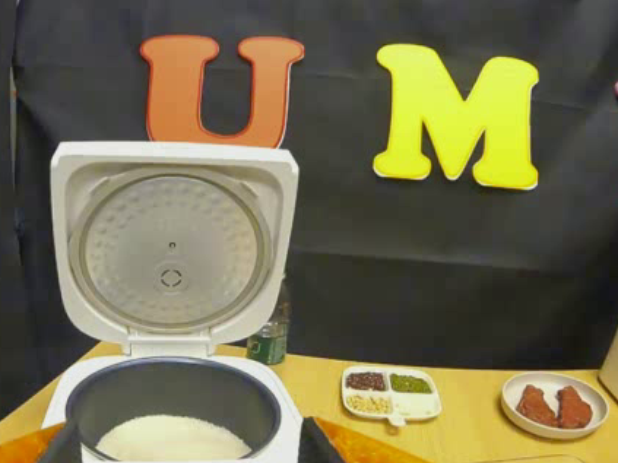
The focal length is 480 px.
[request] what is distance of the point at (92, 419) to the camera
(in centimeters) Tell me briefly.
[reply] The camera is separated from the point at (92, 419) by 37.3 cm.
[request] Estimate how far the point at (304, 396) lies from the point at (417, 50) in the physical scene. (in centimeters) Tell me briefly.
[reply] As the crow flies, the point at (417, 50) to the point at (304, 396) is 69.7 cm.
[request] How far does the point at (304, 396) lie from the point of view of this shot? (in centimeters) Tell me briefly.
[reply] From the lens, the point at (304, 396) is about 65.4 cm away.
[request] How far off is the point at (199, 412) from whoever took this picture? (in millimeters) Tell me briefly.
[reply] The depth of the point at (199, 412) is 445 mm.
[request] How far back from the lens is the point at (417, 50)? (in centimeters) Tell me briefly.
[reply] In camera coordinates, the point at (417, 50) has a depth of 79.3 cm.
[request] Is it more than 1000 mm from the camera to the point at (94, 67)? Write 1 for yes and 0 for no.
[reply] 0
